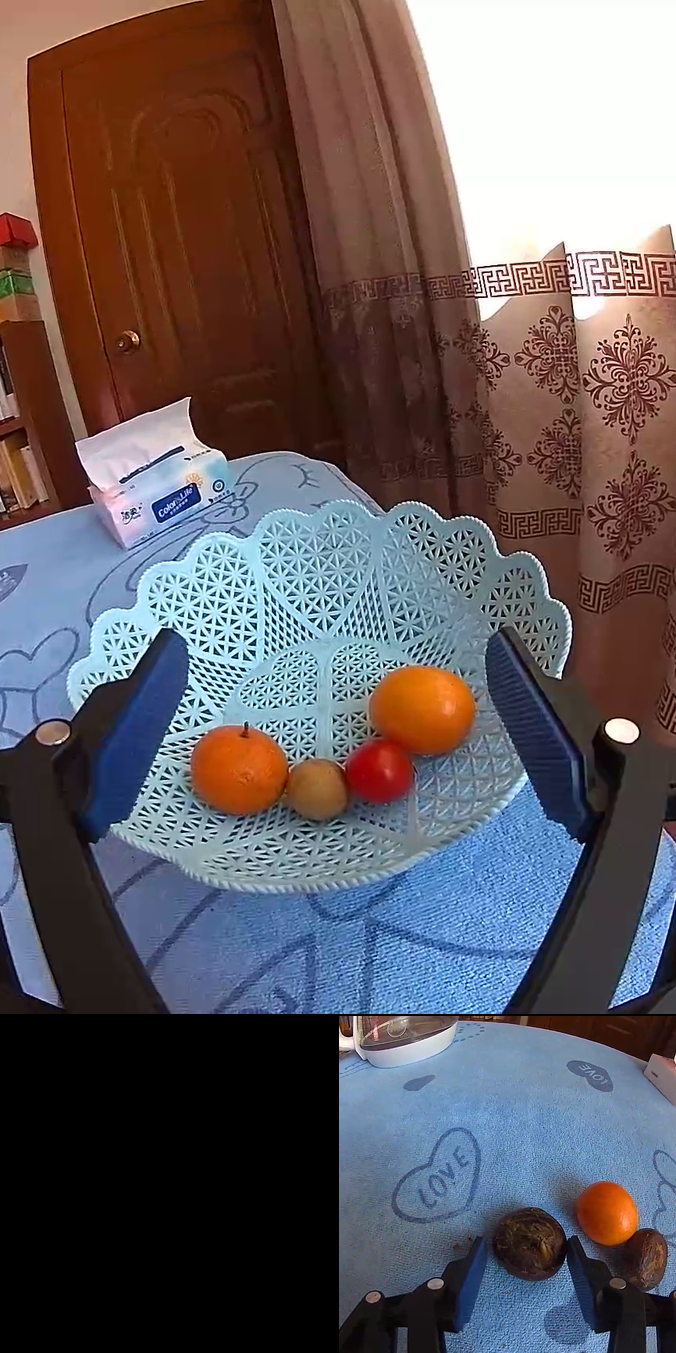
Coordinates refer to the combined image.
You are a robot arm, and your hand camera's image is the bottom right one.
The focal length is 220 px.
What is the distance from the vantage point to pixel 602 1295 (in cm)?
6.6

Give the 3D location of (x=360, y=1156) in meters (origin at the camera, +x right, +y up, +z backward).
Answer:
(-0.121, 0.023, -0.149)

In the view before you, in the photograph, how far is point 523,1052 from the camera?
0.258 m

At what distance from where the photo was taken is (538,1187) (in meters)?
0.150

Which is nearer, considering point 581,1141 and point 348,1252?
point 348,1252

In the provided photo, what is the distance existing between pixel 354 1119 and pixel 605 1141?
24.0cm

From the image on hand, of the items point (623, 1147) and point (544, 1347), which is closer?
point (544, 1347)

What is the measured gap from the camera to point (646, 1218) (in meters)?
0.142

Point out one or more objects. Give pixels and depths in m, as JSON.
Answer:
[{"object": "blue tablecloth", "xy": [529, 1121], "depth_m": 0.182}, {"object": "hairy brown fruit", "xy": [529, 1243], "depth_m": 0.106}]

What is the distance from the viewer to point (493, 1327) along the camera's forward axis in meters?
0.101

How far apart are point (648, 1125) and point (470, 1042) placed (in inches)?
10.39

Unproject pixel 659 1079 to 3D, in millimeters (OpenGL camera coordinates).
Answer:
(237, 169, -256)

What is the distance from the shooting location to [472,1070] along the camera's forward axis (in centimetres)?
22.0

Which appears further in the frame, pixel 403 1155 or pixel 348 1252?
pixel 403 1155

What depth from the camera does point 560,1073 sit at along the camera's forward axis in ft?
0.775

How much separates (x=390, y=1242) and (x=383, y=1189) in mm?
40

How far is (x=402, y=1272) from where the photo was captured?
0.112 meters

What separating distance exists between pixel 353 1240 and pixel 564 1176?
15.6cm
